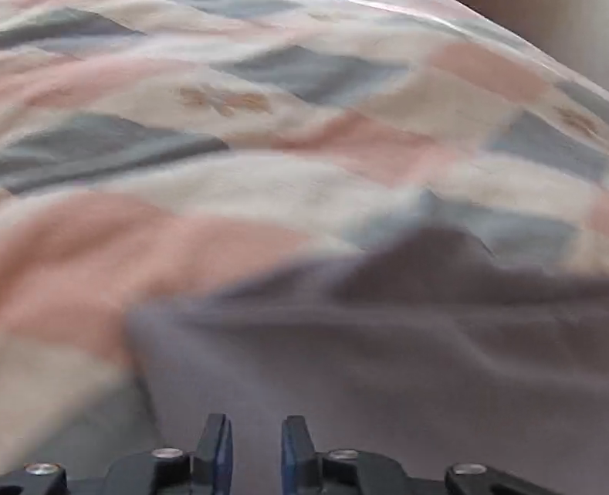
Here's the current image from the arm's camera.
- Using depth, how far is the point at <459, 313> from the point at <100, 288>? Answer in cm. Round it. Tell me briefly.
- ~17 cm
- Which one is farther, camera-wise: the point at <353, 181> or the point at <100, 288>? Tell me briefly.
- The point at <353, 181> is the more distant one.
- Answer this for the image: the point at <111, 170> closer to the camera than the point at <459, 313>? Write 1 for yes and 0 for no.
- 0
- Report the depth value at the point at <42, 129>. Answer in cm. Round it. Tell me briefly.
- Roughly 39 cm.
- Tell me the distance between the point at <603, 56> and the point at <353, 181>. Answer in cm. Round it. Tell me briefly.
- Estimated: 182 cm.
